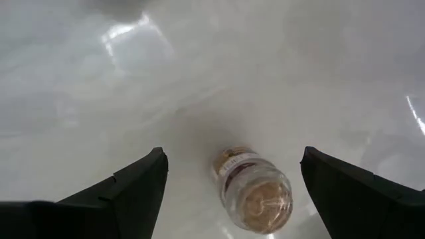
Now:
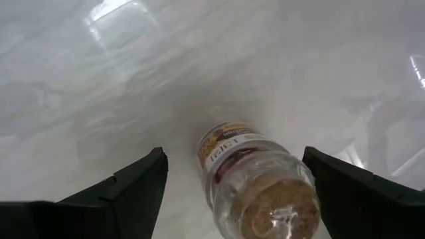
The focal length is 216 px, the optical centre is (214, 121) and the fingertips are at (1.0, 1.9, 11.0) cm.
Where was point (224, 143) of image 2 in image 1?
[234, 158]
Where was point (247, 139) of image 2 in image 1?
[249, 157]
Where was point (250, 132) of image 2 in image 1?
[251, 152]
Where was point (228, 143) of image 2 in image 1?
[236, 158]
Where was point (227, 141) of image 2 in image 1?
[236, 157]
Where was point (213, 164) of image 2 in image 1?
[226, 172]
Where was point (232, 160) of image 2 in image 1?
[238, 170]
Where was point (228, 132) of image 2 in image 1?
[236, 151]
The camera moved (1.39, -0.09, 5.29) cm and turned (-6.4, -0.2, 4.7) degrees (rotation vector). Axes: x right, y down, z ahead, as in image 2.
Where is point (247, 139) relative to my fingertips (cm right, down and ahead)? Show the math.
Same point in image 1: (249, 157)
Lens distortion: small
Without the rotation = (249, 157) rotated by (6.4, 0.2, -4.7) degrees = (251, 130)
Parallax in y = 130 - 139 = -9 px, too small to triangulate
Estimated depth ≈ 9.2 cm
Right of the camera = (x - centre x) × depth / focal length = (247 - 214) × 9.2 / 216 = 1.4 cm
Down from the camera = (y - centre y) × depth / focal length = (139 - 121) × 9.2 / 216 = 0.8 cm
Offset = (right, down, depth) - fingertips = (1.4, 0.8, 9.2) - (1.0, 1.9, 11.0) = (0.4, -1.1, -1.8) cm
If I closed now, would that point be between the fingertips? maybe
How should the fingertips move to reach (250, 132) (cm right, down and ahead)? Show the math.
Same point in image 1: (251, 152)
Lens distortion: small
Without the rotation = (251, 152) rotated by (6.4, 0.2, -4.7) degrees = (253, 125)
Parallax in y = 125 - 132 = -7 px, too small to triangulate
Estimated depth ≈ 9.9 cm
Right of the camera = (x - centre x) × depth / focal length = (250 - 214) × 9.9 / 216 = 1.7 cm
Down from the camera = (y - centre y) × depth / focal length = (132 - 121) × 9.9 / 216 = 0.5 cm
Offset = (right, down, depth) - fingertips = (1.7, 0.5, 9.9) - (1.0, 1.9, 11.0) = (0.7, -1.4, -1.1) cm
If I closed now, would that point be between the fingertips? maybe
